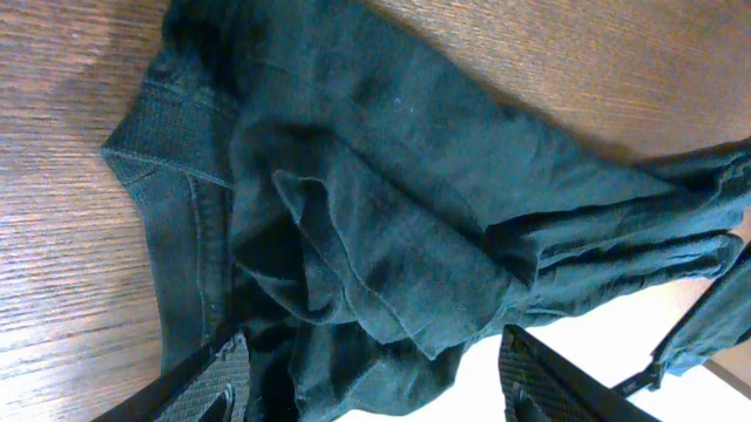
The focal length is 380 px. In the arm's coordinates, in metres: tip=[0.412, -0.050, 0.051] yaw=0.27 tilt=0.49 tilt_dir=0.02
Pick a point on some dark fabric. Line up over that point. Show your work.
Dark fabric: pixel (381, 218)
Where the gripper would land: (328, 272)
Gap right in the image ~ 0.024 m
Gap up in the image ~ 0.007 m
Image right, in the arm's axes = (cos(yaw), sin(yaw)) = (cos(0.27), sin(0.27)) = (0.964, 0.267)
Image up, in the arm's axes = (-sin(yaw), cos(yaw)) = (-0.267, 0.964)
Move = gap right * image right + gap up * image up = 0.024 * (0.964, 0.267) + 0.007 * (-0.267, 0.964) = (0.021, 0.013) m
Goal = tip + move = (0.412, -0.050) + (0.021, 0.013) = (0.433, -0.037) m
Distance to move = sqrt(0.021**2 + 0.013**2) = 0.025 m
Lined up already (within 0.02 m)? 0.025 >= 0.02, so no
